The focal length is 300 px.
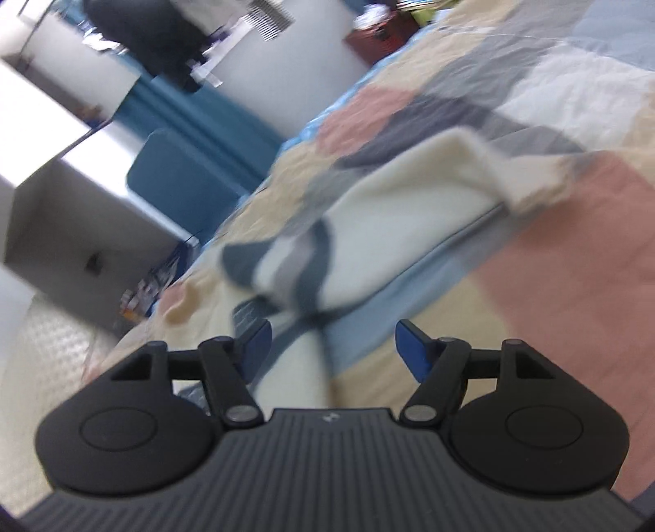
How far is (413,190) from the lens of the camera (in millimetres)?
316

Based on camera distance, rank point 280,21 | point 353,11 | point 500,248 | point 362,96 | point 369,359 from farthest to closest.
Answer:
1. point 353,11
2. point 280,21
3. point 362,96
4. point 369,359
5. point 500,248

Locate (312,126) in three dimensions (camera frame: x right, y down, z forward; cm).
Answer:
(-4.7, -29.8, 66.5)

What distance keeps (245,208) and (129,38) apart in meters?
0.93

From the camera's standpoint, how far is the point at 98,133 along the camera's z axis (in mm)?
1252

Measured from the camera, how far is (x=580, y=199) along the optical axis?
0.624 ft

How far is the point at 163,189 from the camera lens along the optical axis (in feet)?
4.00

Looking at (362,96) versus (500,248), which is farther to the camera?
(362,96)

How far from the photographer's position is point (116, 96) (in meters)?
1.38

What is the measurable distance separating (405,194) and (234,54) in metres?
1.92

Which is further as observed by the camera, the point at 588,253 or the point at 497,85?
the point at 497,85

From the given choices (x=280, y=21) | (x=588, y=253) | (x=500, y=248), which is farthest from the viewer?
(x=280, y=21)

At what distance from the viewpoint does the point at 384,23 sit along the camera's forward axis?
126.2 cm

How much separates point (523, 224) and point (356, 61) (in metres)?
2.12

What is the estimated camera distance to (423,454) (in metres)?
0.04

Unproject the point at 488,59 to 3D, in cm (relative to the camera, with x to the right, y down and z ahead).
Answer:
(22.8, -28.5, 33.6)

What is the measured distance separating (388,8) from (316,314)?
1733 millimetres

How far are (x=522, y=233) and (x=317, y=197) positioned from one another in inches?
12.42

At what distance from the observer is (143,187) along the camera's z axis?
1189 millimetres

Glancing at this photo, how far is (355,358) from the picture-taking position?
0.28 m

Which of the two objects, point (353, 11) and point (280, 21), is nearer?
point (280, 21)

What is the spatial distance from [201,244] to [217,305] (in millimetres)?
920

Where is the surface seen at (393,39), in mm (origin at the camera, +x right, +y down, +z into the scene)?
(329, -1158, 1325)
